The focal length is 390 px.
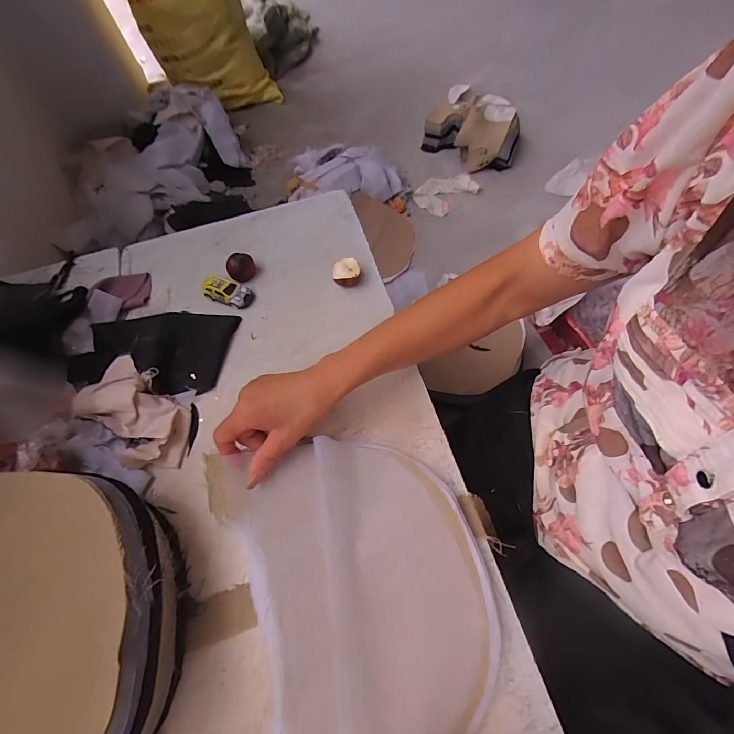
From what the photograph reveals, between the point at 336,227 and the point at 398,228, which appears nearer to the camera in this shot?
the point at 336,227

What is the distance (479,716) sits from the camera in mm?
286

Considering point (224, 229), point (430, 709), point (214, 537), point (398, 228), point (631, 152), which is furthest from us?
point (398, 228)

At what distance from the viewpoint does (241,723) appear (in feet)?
0.986

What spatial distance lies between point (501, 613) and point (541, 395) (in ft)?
0.796

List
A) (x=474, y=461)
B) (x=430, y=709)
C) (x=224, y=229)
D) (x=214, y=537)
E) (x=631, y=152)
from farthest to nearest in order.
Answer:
(x=224, y=229) > (x=474, y=461) > (x=214, y=537) > (x=430, y=709) > (x=631, y=152)

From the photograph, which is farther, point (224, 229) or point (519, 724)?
point (224, 229)

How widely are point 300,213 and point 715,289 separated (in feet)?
1.585

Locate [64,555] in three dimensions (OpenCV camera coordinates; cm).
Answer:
(-28.0, 17.4, 36.1)

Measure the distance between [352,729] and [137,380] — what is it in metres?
0.370

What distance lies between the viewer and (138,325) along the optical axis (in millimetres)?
481

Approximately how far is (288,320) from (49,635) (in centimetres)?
36.4

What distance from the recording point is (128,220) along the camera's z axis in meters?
1.014

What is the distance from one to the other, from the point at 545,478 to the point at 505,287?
0.699ft

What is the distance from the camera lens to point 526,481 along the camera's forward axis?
1.381ft

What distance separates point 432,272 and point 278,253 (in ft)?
1.922

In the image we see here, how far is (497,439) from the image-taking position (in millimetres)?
444

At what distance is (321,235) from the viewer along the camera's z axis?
1.749 ft

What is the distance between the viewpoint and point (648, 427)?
261 millimetres

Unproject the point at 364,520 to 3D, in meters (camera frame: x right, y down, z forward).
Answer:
(-0.002, 0.137, 0.348)

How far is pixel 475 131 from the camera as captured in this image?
109.4 cm

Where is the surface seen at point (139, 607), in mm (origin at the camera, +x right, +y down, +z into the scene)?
(-162, 171, 278)

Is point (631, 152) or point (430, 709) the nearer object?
point (631, 152)
